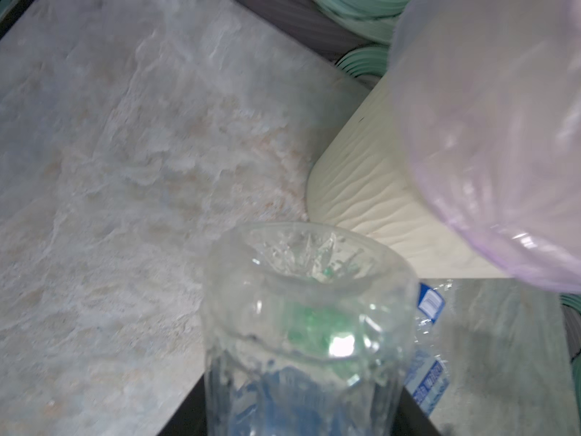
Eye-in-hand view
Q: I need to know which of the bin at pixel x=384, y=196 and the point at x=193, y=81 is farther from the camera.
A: the point at x=193, y=81
